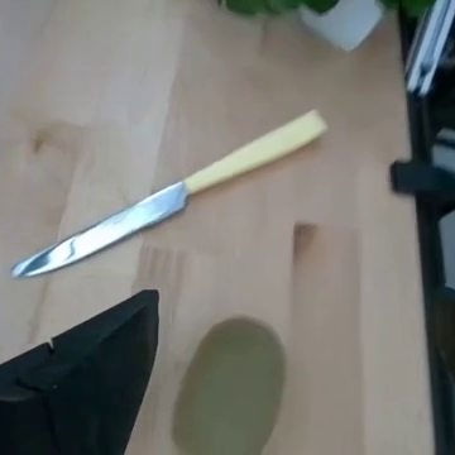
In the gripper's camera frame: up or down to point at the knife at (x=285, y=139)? up
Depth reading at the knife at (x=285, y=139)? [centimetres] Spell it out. twenty-eight centimetres
